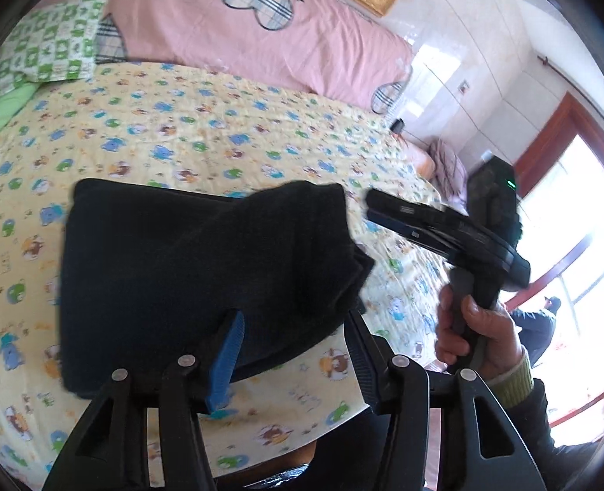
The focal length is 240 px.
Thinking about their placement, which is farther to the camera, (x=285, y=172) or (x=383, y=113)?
(x=383, y=113)

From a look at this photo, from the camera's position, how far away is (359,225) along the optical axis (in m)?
0.338

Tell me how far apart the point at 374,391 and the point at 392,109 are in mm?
981

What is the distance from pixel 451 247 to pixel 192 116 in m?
0.424

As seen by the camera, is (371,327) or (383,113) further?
(383,113)

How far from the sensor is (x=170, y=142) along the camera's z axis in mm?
295

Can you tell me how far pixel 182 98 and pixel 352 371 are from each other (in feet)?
1.658

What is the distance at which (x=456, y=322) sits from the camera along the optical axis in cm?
18.8

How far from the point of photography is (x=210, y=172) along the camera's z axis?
29.5 cm

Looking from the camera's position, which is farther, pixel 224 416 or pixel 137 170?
pixel 137 170

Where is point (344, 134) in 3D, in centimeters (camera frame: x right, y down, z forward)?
(10.9, -27.9, 55.4)

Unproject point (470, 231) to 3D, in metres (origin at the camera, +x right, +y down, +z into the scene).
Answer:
(0.126, -0.011, 0.147)

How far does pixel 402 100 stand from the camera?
30.25 inches

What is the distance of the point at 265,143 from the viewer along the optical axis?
0.380 m

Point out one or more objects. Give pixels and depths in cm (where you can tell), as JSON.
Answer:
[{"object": "yellow bear-print bed sheet", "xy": [205, 120], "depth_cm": 35.4}, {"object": "black pants", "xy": [189, 271]}, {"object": "pink quilt", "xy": [267, 42]}]

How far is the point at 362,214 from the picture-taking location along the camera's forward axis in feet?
1.182

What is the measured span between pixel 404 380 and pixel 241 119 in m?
0.451

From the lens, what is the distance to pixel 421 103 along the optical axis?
1.055 metres
